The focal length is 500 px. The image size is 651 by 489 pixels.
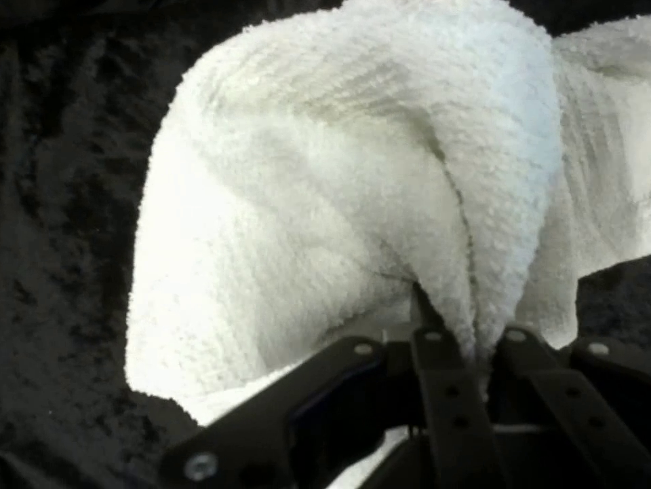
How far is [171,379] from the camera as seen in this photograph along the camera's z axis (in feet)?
0.468

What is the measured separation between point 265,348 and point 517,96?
0.319 ft

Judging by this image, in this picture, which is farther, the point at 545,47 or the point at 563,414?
the point at 545,47

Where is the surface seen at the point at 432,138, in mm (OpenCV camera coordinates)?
(30, -29, 136)

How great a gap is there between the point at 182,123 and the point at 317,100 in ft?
0.135

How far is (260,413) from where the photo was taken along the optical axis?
9.8 centimetres

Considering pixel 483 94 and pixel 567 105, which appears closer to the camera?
pixel 483 94

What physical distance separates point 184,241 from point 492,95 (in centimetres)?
9.5

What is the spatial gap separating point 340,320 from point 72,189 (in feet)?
0.438

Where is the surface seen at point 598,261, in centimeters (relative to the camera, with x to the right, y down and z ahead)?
(10.3, 0.6, 18.2)

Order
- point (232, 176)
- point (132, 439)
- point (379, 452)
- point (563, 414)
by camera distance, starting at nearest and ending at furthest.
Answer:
point (563, 414) → point (379, 452) → point (232, 176) → point (132, 439)

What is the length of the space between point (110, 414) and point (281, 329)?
0.146 meters

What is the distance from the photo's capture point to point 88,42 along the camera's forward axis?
0.640ft

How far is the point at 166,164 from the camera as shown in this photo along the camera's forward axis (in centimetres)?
15.2

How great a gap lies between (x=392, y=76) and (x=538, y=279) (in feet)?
0.244

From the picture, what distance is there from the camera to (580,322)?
199mm

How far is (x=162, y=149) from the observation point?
0.153 metres

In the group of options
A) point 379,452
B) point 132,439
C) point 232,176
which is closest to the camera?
point 379,452

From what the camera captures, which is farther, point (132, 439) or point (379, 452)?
point (132, 439)

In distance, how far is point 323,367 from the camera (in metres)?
0.113

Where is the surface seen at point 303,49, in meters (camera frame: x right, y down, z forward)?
(-0.006, -0.053, 0.136)

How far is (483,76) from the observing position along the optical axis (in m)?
0.128

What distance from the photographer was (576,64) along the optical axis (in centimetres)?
15.6
